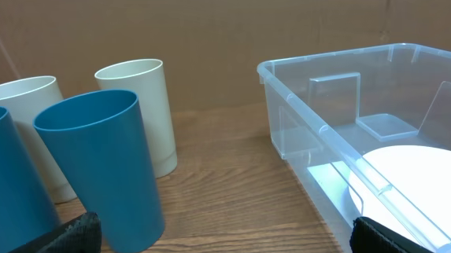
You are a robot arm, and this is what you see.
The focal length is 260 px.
- How far are the tips of the gripper jaws from the blue cup located at (88,126)? Roughly is fine.
- 156 mm
